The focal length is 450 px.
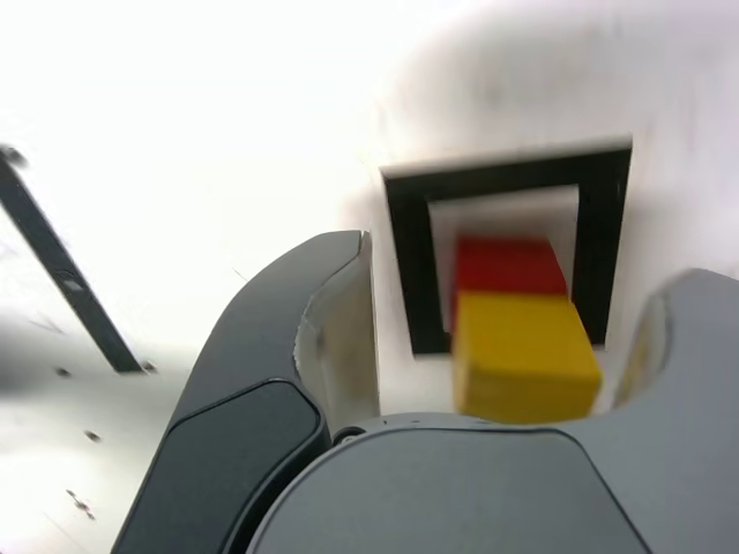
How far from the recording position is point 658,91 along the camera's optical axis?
0.527ft

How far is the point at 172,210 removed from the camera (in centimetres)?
21.2

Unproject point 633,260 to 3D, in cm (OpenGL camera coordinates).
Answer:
(11.9, 0.8, -19.9)

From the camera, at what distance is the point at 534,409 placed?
14.2 cm

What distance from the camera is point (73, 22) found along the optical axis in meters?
0.17

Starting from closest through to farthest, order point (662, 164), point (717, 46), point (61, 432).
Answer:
point (717, 46)
point (662, 164)
point (61, 432)

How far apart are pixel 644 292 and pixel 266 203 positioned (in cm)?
18.0

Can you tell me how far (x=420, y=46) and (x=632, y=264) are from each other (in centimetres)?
13.2

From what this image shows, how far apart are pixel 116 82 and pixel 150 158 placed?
0.106ft

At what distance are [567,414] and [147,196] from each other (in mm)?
197

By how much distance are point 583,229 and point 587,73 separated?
2.52 inches

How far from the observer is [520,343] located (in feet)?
0.48

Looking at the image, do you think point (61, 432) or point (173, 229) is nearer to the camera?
point (173, 229)

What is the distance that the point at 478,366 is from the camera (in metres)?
0.14

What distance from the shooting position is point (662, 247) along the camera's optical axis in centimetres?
19.4

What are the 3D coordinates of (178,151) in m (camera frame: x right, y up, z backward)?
(-0.082, 0.055, -0.195)

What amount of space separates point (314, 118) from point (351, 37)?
0.03 metres

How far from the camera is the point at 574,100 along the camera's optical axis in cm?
16.6

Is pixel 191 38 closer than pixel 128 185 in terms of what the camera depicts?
Yes

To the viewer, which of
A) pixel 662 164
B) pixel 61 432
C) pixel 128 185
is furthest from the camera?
pixel 61 432

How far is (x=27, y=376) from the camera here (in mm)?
298

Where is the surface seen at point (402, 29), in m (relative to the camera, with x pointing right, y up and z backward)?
(0.013, 0.088, -0.159)
